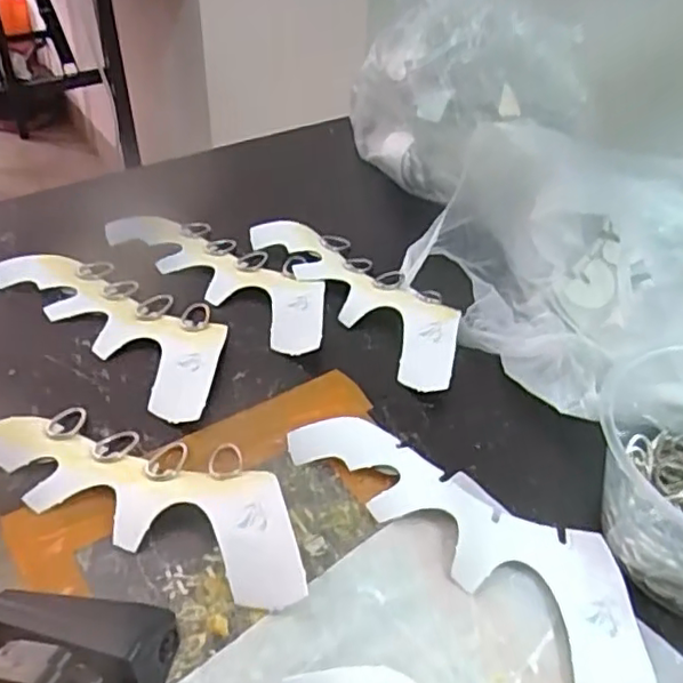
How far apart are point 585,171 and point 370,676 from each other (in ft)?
1.214

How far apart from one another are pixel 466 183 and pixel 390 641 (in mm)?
369

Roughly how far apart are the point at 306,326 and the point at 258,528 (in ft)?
0.573

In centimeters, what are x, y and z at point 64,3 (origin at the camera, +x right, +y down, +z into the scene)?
(-50.3, -61.2, 124.9)

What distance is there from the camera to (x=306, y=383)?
18.38 inches

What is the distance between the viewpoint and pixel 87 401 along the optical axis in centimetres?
45.2

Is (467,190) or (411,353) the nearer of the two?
(411,353)

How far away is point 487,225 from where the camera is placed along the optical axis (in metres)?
0.570

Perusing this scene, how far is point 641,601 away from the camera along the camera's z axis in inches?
13.99

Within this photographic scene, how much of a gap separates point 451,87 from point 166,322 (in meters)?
0.315

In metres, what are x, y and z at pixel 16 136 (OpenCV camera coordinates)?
(-1.120, -0.707, 2.385)

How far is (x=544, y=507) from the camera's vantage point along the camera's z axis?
1.301ft

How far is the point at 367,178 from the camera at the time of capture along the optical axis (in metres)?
0.681

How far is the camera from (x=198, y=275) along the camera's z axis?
56.1 cm

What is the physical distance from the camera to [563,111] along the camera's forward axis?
579 millimetres

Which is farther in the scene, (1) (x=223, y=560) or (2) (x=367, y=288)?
(2) (x=367, y=288)

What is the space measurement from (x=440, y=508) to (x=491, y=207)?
0.906 feet

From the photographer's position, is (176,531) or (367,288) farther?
(367,288)

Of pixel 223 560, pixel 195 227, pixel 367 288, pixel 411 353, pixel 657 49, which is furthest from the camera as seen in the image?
pixel 657 49

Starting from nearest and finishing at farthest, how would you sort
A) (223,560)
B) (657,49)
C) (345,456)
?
1. (223,560)
2. (345,456)
3. (657,49)

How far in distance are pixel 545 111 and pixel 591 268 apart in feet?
0.533

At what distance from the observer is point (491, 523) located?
383 mm

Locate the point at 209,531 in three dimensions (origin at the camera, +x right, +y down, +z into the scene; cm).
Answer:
(-7.0, 10.0, 37.1)
